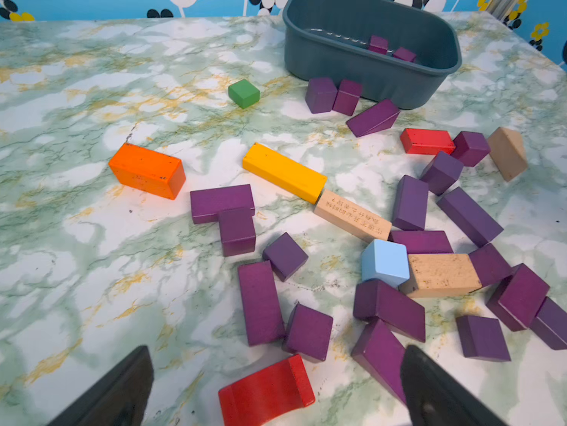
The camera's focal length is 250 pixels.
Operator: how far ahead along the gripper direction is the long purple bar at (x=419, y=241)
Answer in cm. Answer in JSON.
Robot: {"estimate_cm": 15.2}
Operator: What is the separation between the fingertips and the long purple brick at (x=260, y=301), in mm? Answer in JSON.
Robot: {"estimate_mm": 113}
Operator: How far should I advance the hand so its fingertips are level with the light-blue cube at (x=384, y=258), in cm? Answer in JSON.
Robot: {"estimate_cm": 11.8}
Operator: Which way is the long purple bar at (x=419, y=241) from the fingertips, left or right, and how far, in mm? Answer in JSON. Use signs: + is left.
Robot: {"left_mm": -147}
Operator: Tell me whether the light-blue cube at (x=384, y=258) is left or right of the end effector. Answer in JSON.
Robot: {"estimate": "right"}
